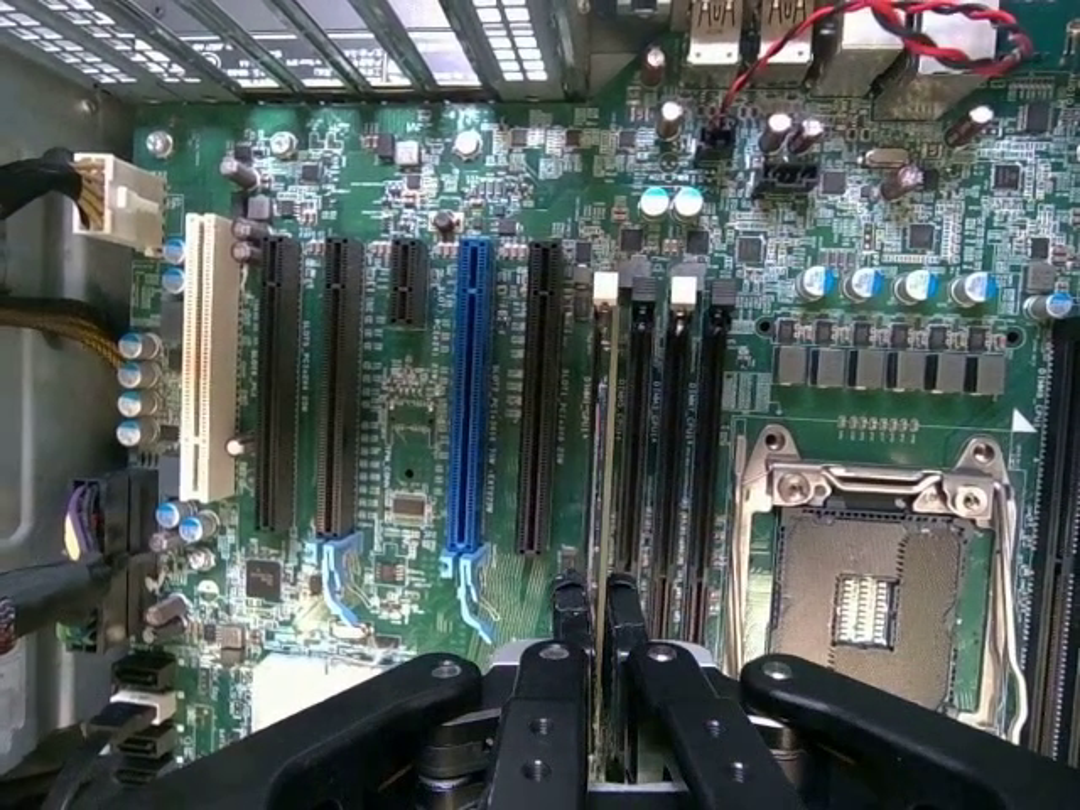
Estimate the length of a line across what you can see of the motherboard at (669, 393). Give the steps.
True size ≈ 27.1 cm
Edge pixels: (121, 407), (1051, 384)
Size in the image = √((1051 - 121)² + (407 - 384)²) = 930 px
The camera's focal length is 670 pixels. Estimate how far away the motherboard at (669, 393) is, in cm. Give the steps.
Distance = focal length × true size / size in the image = 670 × 27.1 / 930 = 19.5 cm
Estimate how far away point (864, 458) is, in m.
0.18
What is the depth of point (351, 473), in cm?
20.4
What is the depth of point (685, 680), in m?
0.10
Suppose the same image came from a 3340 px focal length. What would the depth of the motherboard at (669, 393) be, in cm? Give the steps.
Distance = focal length × true size / size in the image = 3340 × 27.1 / 930 = 97.3 cm
